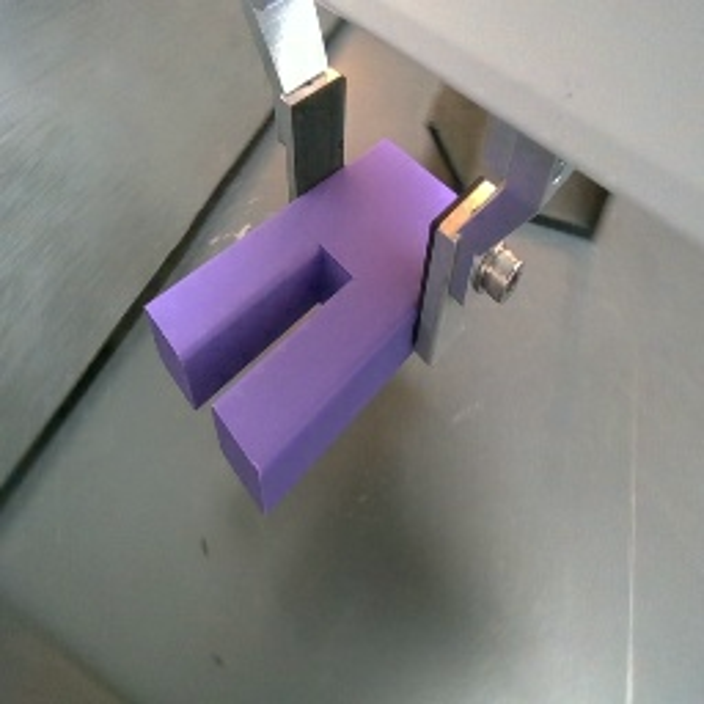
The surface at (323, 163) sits 15.8 cm from the camera.
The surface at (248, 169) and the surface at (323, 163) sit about 15.6 cm from each other.
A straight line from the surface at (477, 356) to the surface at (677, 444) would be 9.1 cm long.
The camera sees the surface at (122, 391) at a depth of 21.5 cm.
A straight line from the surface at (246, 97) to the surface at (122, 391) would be 17.6 cm long.
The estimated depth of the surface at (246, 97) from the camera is 29.9 cm.
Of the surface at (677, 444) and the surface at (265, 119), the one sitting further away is the surface at (265, 119).
